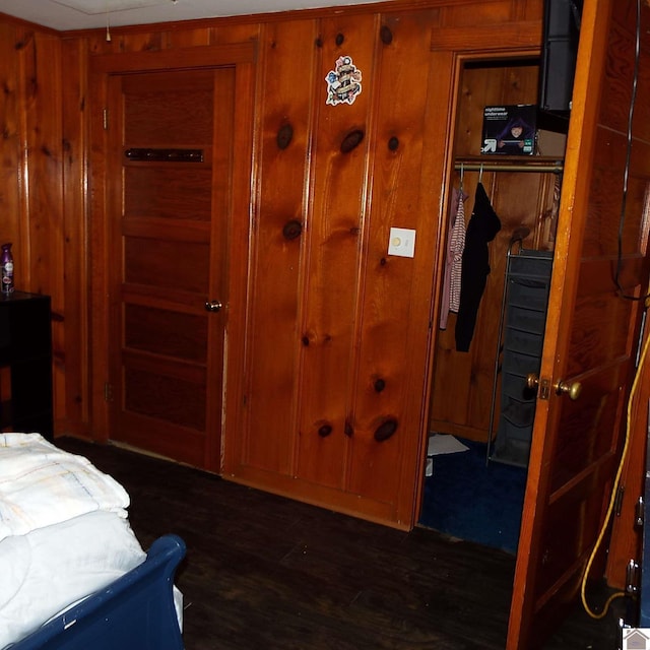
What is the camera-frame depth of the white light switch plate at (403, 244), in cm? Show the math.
Edge pixels: (401, 228), (401, 257)
True size across the view ≈ 12.8 cm
Apparent size = 257 − 228 = 29 px
Focal length ≈ 640 px
Depth = focal length × true size ÷ apparent size = 640 × 12.8 ÷ 29 = 282.5 cm
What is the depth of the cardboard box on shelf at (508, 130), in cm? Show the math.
Edge pixels: (481, 130), (536, 130)
True size across the view ≈ 30.5 cm
Apparent size = 536 − 481 = 55 px
Depth = focal length × true size ÷ apparent size = 640 × 30.5 ÷ 55 = 354.9 cm
